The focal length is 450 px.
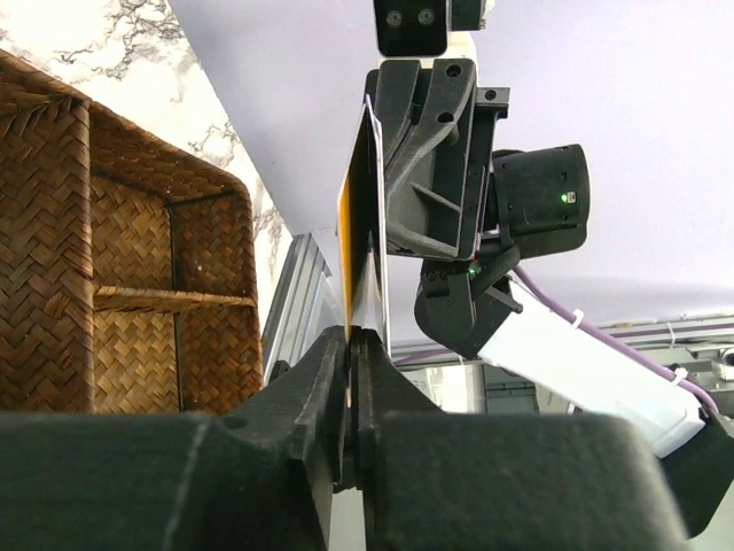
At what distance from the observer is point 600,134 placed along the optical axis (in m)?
0.508

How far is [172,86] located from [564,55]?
382mm

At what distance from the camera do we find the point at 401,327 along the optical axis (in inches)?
31.37

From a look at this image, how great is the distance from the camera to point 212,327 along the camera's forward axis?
357 millimetres

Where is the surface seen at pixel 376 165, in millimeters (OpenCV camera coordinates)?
(2, -32, 127)

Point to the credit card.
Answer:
(358, 230)

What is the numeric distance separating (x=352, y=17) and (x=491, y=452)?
491 mm

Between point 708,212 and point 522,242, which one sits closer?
point 522,242

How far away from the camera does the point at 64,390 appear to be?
0.661ft

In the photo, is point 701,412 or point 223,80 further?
point 223,80

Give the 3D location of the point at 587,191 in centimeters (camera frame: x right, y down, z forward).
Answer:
(13.9, -5.8, 28.6)

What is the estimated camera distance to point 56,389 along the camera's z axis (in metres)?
0.203

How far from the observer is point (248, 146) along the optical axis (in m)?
0.547

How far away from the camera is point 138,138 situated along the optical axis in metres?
0.256

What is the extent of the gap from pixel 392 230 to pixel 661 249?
0.610 meters

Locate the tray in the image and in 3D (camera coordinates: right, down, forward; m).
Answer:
[46, 253], at (-0.154, -0.013, 0.211)

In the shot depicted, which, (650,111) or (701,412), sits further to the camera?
(650,111)

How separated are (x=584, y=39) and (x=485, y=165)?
299 millimetres

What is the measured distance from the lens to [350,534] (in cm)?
68.1
